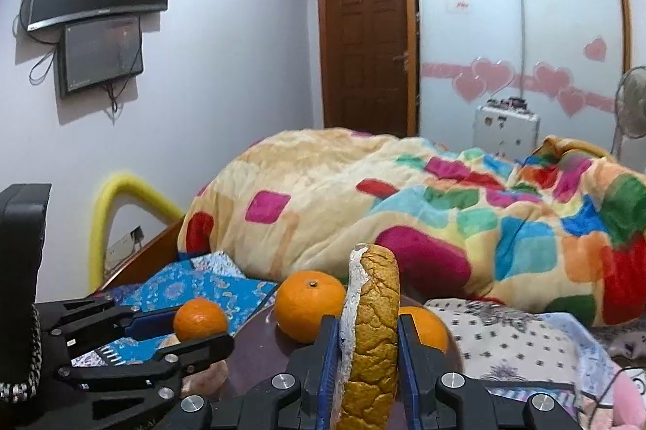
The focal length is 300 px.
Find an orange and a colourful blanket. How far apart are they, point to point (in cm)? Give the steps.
Orange: at (311, 294), depth: about 23.9 cm
Colourful blanket: at (571, 231), depth: about 47.3 cm
Difference in the image plane: about 44.9 cm
Depth difference = 47.3 - 23.9 = 23.4 cm
Straight-line distance = sqrt(difference in the image plane^2 + depth difference^2) = sqrt(44.9^2 + 23.4^2) = 50.6 cm
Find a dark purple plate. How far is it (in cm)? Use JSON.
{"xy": [263, 349], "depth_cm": 24.8}
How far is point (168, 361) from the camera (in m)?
0.12
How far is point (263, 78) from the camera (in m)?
1.79
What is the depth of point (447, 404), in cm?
7.0
